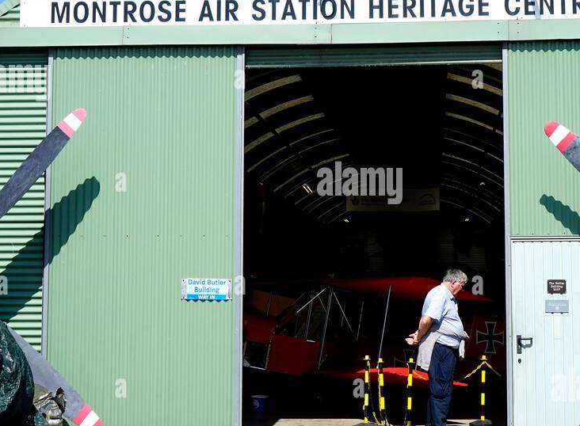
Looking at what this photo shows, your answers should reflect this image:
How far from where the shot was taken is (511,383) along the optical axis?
955cm

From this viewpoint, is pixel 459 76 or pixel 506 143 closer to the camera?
pixel 506 143

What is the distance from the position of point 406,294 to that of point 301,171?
5.38m

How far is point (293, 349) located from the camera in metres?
13.7

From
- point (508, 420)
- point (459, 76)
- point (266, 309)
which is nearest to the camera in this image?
point (508, 420)

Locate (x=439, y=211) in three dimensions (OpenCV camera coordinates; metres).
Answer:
(4.91, -0.07, 27.91)

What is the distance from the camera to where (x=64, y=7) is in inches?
424

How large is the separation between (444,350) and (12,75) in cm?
623

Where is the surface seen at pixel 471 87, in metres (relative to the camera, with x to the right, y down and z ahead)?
(2.86, -1.99, 13.40)

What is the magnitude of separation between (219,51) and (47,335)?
394 cm

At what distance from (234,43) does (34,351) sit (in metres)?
4.16

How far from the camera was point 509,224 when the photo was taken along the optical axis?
9778mm

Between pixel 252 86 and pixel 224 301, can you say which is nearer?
pixel 224 301

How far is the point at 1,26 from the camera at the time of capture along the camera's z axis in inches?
425

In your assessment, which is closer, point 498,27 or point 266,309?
point 498,27

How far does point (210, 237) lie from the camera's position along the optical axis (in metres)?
10.2

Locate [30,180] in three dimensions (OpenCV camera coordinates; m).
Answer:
(-2.93, -0.36, 10.00)

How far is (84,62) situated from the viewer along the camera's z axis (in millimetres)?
10691

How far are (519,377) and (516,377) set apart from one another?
0.12ft

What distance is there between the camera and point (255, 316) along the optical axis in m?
14.3

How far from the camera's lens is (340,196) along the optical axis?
999 inches

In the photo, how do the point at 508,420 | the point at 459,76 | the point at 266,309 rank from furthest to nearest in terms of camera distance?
the point at 266,309 > the point at 459,76 > the point at 508,420

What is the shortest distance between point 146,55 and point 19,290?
10.5 ft
